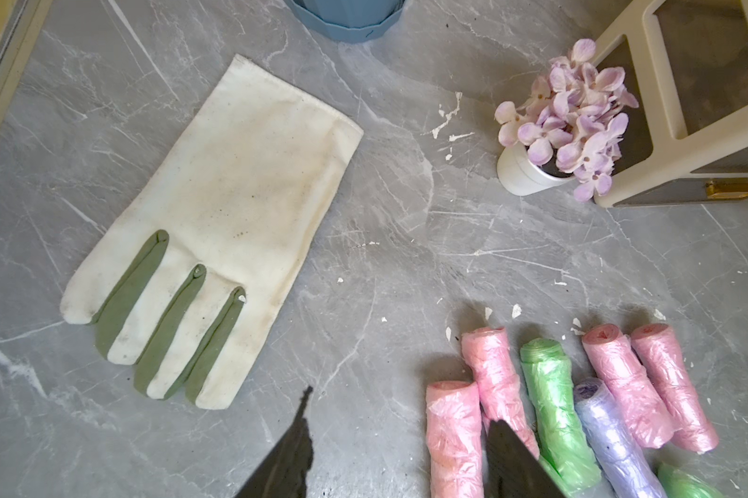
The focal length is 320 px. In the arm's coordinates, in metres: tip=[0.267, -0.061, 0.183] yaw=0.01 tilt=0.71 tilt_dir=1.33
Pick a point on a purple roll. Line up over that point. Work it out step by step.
Purple roll: at (620, 454)
Where the gripper would land: (351, 371)
Error right in the image ≈ 0.223 m
Error up in the image ≈ -0.066 m
Image right, in the arm's axes = (cos(yaw), sin(yaw)) = (cos(0.01), sin(0.01)) = (1.000, 0.010)
Image up, in the arm's axes = (-sin(yaw), cos(yaw)) = (-0.010, 1.000)
Move = error right × image right + error up × image up = 0.223 × (1.000, 0.010) + (-0.066) × (-0.010, 1.000) = (0.224, -0.064) m
New position = tip + move = (0.267, -0.061) + (0.224, -0.064) = (0.491, -0.125) m
Length of the move = √(0.224² + (-0.064)²) = 0.233 m
Lined up before moving (within 0.02 m)? 0.233 ≥ 0.02, so no
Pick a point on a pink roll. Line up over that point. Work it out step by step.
Pink roll: at (654, 341)
Where the gripper would land: (351, 371)
Error right in the image ≈ 0.272 m
Error up in the image ≈ 0.021 m
Image right, in the arm's axes = (cos(yaw), sin(yaw)) = (cos(0.01), sin(0.01)) = (1.000, 0.010)
Image up, in the arm's axes = (-sin(yaw), cos(yaw)) = (-0.010, 1.000)
Move = error right × image right + error up × image up = 0.272 × (1.000, 0.010) + 0.021 × (-0.010, 1.000) = (0.272, 0.024) m
New position = tip + move = (0.267, -0.061) + (0.272, 0.024) = (0.539, -0.037) m
Length of the move = √(0.272² + 0.024²) = 0.273 m
Lined up before moving (within 0.02 m)? 0.273 ≥ 0.02, so no
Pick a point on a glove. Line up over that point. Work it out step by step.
Glove: at (180, 287)
Where the gripper would land: (351, 371)
Error right in the image ≈ -0.130 m
Error up in the image ≈ 0.060 m
Image right, in the arm's axes = (cos(yaw), sin(yaw)) = (cos(0.01), sin(0.01)) = (1.000, 0.010)
Image up, in the arm's axes = (-sin(yaw), cos(yaw)) = (-0.010, 1.000)
Move = error right × image right + error up × image up = -0.130 × (1.000, 0.010) + 0.060 × (-0.010, 1.000) = (-0.131, 0.059) m
New position = tip + move = (0.267, -0.061) + (-0.131, 0.059) = (0.136, -0.002) m
Length of the move = √((-0.131)² + 0.059²) = 0.144 m
Lined up before moving (within 0.02 m)? 0.144 ≥ 0.02, so no
